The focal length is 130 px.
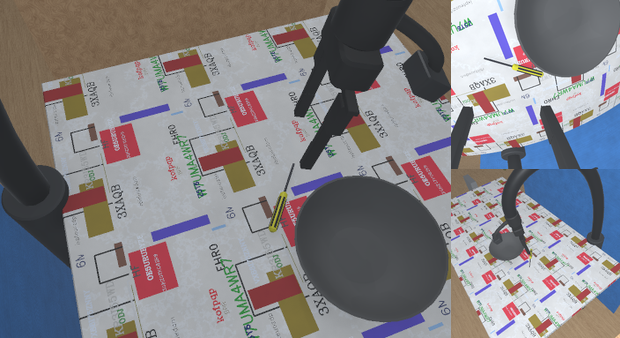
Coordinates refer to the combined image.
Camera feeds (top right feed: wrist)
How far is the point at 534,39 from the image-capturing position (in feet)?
0.653

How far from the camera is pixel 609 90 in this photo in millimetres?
376

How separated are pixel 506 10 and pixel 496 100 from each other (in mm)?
188

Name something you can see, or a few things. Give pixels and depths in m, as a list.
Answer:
- bowl (567, 15): 0.205 m
- screwdriver (521, 68): 0.234 m

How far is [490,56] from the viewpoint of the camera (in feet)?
0.713

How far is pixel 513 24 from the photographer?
195mm

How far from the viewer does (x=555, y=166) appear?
0.517 metres

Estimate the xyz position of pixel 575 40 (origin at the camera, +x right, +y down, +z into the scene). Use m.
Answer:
(0.080, -0.081, 0.235)

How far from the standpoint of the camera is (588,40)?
0.759ft

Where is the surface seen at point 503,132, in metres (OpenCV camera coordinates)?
(-0.087, 0.144, 0.358)

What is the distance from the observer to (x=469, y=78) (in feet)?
0.759

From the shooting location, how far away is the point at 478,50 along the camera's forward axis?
0.670 feet
